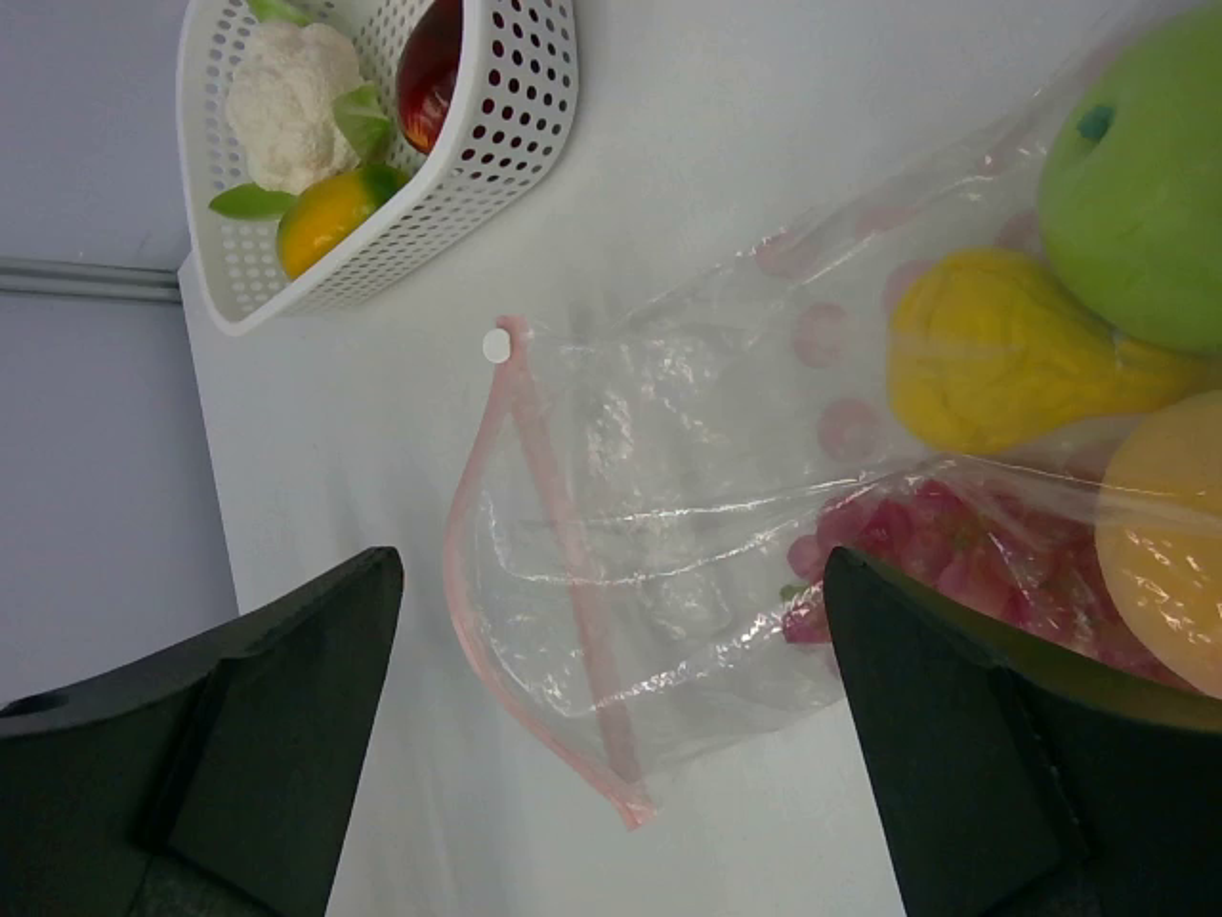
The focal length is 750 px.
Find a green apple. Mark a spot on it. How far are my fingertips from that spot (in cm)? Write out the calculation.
Where the fingertips would meet: at (609, 564), depth ~ 14.9 cm
Green apple: at (1131, 182), depth ~ 16.8 cm
Ahead = object depth - fingertip depth = 16.8 - 14.9 = 1.9 cm
Right of the fingertips ~ 11.8 cm
Down from the fingertips ~ -8.4 cm
Distance = sqrt(ahead**2 + right**2 + down**2) = sqrt(1.9**2 + 11.8**2 + (-8.4)**2) = 14.6 cm
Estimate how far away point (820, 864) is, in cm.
32.2
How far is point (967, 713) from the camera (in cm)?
9.0
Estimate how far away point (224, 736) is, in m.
0.08
